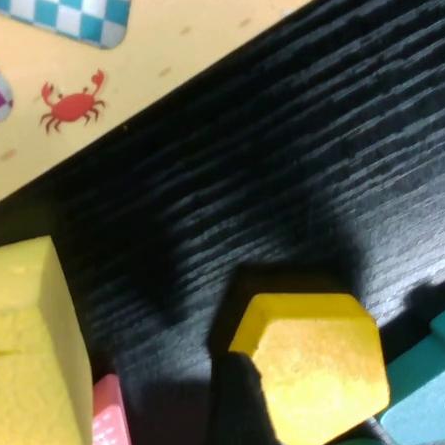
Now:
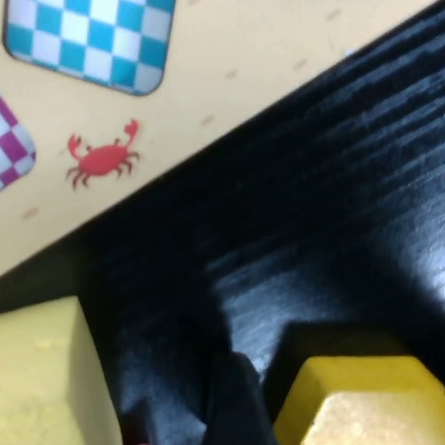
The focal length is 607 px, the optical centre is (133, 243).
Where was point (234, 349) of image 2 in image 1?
[189, 287]
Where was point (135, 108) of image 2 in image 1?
[101, 60]
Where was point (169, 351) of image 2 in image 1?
[133, 287]
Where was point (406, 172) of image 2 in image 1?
[340, 125]
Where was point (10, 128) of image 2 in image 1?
out of view
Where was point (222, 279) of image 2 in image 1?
[180, 221]
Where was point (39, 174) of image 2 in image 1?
[16, 119]
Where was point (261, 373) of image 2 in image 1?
[215, 307]
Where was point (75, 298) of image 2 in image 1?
[48, 237]
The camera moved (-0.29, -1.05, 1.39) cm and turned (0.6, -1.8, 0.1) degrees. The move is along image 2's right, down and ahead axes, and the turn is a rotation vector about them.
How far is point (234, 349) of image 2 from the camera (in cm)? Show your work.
Same point in image 1: (189, 287)
Lens distortion: small
With the camera's turn undone = (189, 287) rotated by (-0.6, 1.8, -0.1) degrees = (208, 293)
Parallax in y = 293 − 349 = -56 px
Pixels from centre = 293 − 243 = 50 px
Depth = (focal length × move down − pixels from centre × move ahead) / parallax = (607 × (-1.05) − 50 × 1.39) / (-56) = (-637.35 − 69.5) / (-56) = -706.85 / (-56) = 12.6 cm
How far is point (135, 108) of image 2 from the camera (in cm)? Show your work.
Same point in image 1: (101, 60)
Lens distortion: small
With the camera's turn undone = (101, 60) rotated by (-0.6, 1.8, -0.1) degrees = (120, 67)
Parallax in y = 67 − 108 = -41 px
Pixels from centre = 67 − 243 = -176 px
Depth = (focal length × move down − pixels from centre × move ahead) / parallax = (607 × (-1.05) − (-176) × 1.39) / (-41) = (-637.35 − (-244.64)) / (-41) = -392.71 / (-41) = 9.6 cm
